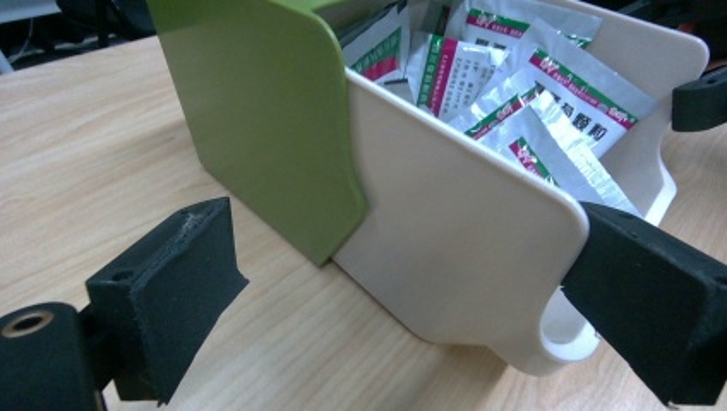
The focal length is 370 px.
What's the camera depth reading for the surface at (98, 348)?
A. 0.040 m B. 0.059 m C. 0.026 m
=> B
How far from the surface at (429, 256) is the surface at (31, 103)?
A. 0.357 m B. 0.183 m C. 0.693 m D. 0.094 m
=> A
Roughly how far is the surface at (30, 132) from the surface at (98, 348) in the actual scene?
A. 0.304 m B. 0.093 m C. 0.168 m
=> A
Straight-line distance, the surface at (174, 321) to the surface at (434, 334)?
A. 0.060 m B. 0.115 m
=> B
